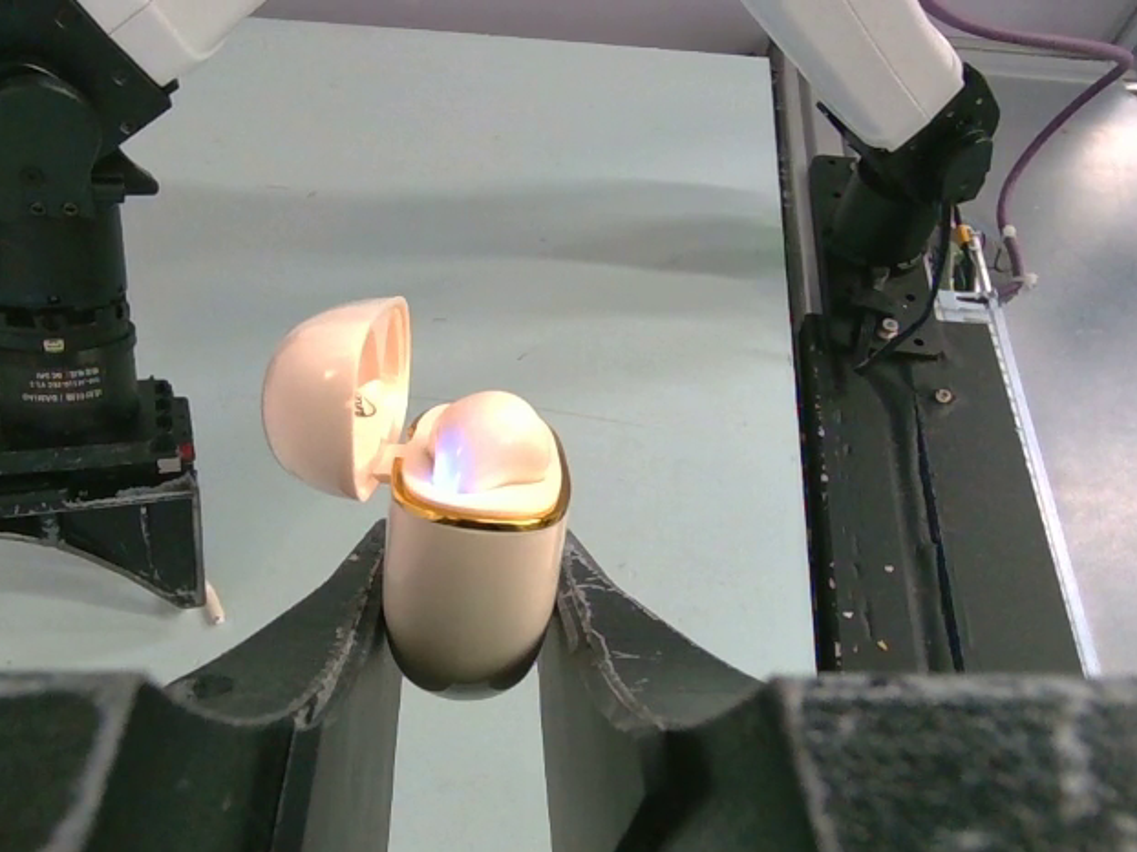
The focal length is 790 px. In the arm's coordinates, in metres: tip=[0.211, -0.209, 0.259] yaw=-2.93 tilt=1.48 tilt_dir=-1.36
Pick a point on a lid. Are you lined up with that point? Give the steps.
Lid: at (335, 379)
Where the gripper would land, going straight down: (499, 803)
Error right in the picture ≈ -0.013 m
Error up in the picture ≈ -0.014 m, ignoring height (the point only appears above the landing spot because of the viewpoint)
Picture right, in the arm's axes = (cos(yaw), sin(yaw)) = (cos(-2.93), sin(-2.93)) = (-0.978, -0.210)
Picture up, in the arm's axes = (-sin(yaw), cos(yaw)) = (0.210, -0.978)
Move = error right × picture right + error up × picture up = -0.013 × (-0.978, -0.210) + (-0.014) × (0.210, -0.978) = (0.010, 0.016) m
Goal = tip + move = (0.211, -0.209) + (0.010, 0.016) = (0.221, -0.193) m
Length of the move = √(0.010² + 0.016²) = 0.019 m
Lined up (within 0.02 m)? 0.019 < 0.02, so yes
